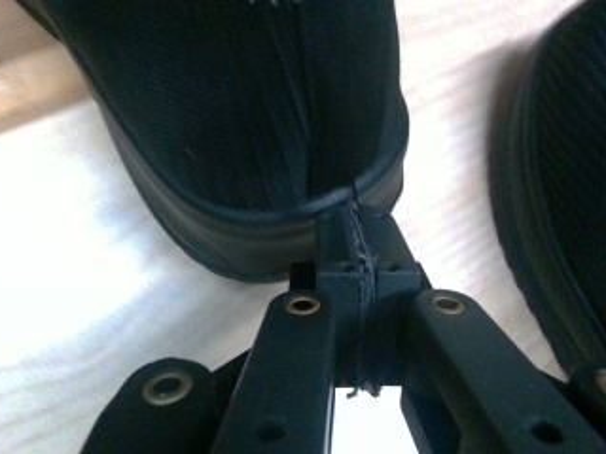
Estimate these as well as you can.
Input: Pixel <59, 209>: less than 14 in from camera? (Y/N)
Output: Y
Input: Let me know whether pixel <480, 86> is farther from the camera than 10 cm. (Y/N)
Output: Y
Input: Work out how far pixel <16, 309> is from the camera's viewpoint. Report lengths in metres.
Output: It's 0.140 m away.
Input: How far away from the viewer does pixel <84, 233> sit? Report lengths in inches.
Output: The camera is 5.9 in from pixel <84, 233>.
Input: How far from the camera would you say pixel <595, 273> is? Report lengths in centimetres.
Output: Depth: 12.6 cm.
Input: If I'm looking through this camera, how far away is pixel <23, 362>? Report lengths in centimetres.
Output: Estimated at 13.6 cm.
